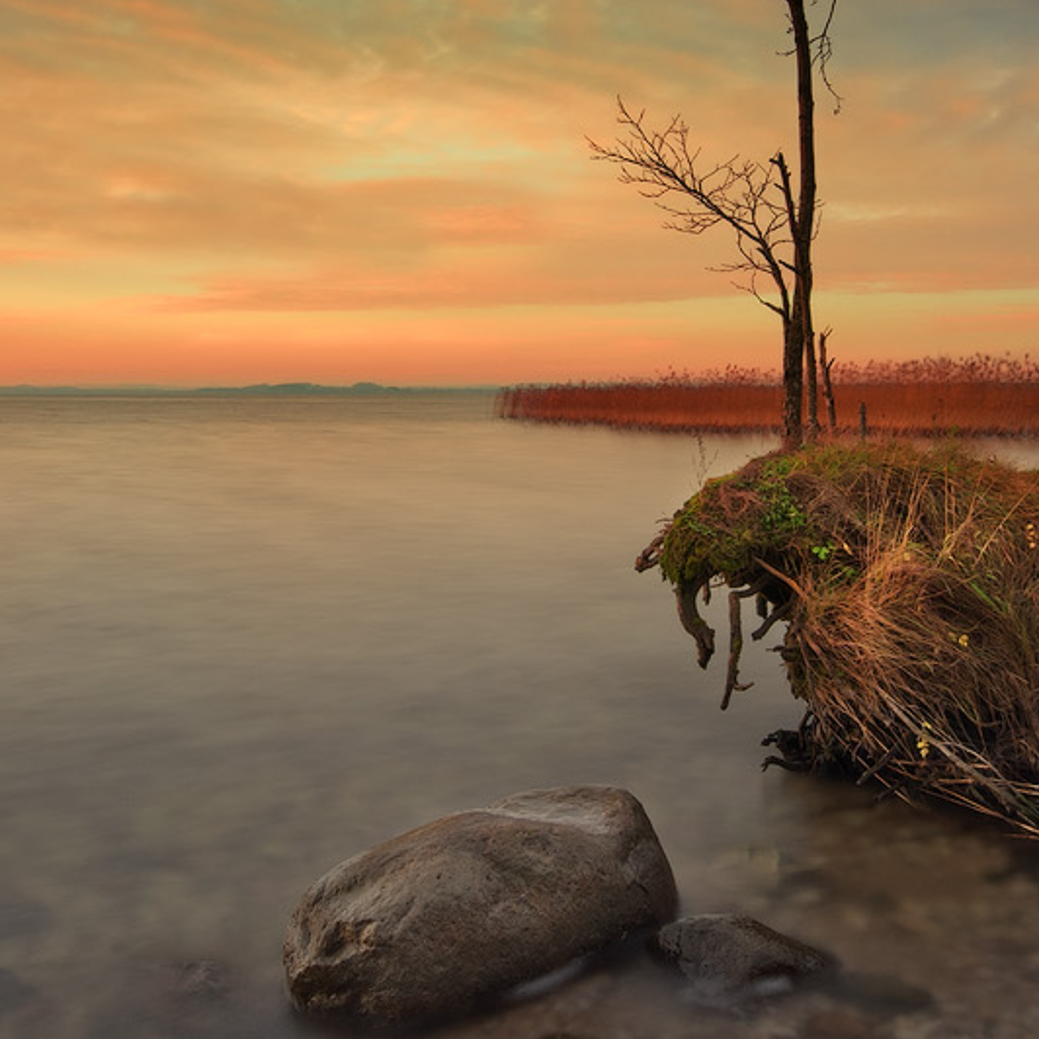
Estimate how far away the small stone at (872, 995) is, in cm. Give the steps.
Endpoints: (825, 984), (934, 1004)
True size ≈ 36.6 cm
Apparent size = sqrt((934 - 825)^2 + (1004 - 984)^2) = 111 px
Focal length ≈ 1180 px
Distance = focal length * true size / apparent size = 1180 * 36.6 / 111 = 389.1 cm
